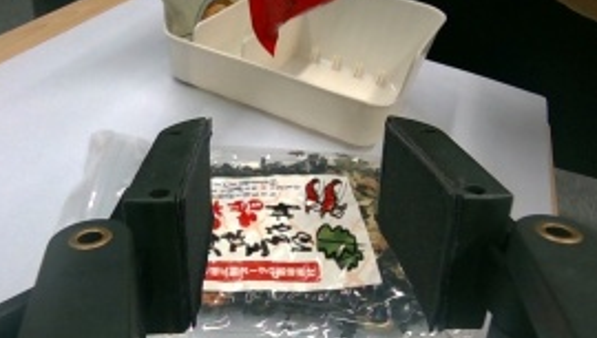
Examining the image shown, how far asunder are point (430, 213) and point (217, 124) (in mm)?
348

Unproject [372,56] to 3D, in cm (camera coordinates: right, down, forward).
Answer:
(7.5, -11.5, 50.0)

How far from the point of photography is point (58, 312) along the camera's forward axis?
0.06m

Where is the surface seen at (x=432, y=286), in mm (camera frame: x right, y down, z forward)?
(24, 21, 89)

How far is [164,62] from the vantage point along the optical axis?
1.603 feet

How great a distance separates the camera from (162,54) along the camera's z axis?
0.50 m

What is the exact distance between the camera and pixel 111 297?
6.1 centimetres

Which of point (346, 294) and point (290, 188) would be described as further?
point (290, 188)

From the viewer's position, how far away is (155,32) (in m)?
0.54

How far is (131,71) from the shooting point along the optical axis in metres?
0.47

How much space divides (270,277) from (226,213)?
0.185ft

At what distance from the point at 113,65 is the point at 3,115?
4.84 inches

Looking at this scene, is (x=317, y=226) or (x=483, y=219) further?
(x=317, y=226)

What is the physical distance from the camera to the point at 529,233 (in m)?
0.08

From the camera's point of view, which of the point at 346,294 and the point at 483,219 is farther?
the point at 346,294

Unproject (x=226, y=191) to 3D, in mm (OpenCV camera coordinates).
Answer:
(-51, 15, 332)

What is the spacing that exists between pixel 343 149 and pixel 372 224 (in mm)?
120

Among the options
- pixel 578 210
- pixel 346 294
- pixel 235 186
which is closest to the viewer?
pixel 346 294

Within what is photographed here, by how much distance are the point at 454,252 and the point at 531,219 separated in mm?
13

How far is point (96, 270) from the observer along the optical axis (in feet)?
0.21

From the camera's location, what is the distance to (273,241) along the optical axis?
0.977 ft

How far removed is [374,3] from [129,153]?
0.905ft

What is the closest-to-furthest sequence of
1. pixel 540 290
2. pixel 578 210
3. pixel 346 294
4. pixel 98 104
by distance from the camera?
pixel 540 290 → pixel 346 294 → pixel 98 104 → pixel 578 210
